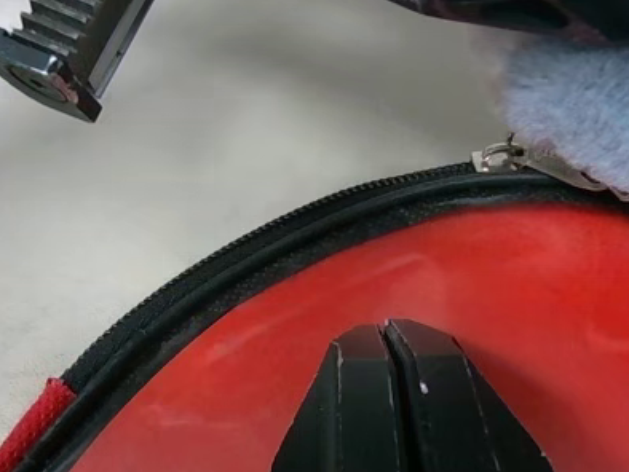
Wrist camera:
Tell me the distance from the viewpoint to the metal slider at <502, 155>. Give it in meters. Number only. 0.122
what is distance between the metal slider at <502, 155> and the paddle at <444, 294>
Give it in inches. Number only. 1.2
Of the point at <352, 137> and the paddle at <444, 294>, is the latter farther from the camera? no
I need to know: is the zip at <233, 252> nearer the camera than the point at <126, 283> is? yes
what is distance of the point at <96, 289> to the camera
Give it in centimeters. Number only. 14.8
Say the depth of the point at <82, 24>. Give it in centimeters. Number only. 10.7
